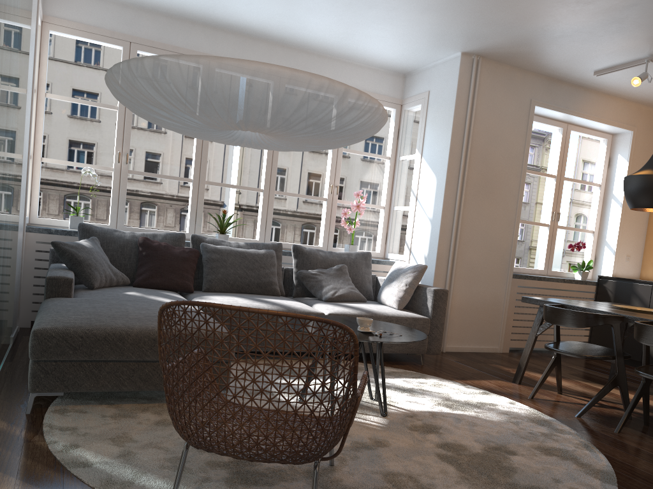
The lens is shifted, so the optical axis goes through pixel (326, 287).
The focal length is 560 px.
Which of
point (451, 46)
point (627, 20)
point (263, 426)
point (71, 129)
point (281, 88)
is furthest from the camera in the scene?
point (71, 129)

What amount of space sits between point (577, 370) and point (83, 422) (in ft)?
14.3

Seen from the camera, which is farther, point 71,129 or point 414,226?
point 71,129

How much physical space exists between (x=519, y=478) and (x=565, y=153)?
184 inches

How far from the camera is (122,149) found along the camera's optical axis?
4.96 metres

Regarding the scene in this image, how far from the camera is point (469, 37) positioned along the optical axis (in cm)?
478

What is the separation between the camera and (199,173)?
5258 mm

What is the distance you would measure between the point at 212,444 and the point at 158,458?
54cm

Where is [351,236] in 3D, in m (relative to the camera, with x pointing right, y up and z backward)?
(2.38, 4.89, -54.73)

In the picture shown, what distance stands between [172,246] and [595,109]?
4.55 metres

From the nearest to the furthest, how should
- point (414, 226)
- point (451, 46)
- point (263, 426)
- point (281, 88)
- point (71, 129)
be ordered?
point (263, 426) → point (281, 88) → point (451, 46) → point (414, 226) → point (71, 129)

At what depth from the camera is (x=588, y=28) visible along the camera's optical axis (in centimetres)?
436

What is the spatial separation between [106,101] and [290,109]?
60.3 meters

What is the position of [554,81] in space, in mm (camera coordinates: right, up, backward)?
(2280, 2060, -5639)

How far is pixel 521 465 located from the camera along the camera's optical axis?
2595 mm

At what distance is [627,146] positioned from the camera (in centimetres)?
622

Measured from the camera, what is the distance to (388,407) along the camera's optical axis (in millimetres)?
3312

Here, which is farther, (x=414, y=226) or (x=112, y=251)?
(x=414, y=226)

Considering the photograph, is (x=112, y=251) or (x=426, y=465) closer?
(x=426, y=465)

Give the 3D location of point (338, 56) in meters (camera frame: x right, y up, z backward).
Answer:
(0.12, 2.31, -5.65)

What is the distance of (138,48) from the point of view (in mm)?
4903

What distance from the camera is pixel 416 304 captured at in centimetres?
486

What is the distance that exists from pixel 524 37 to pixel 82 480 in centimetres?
457
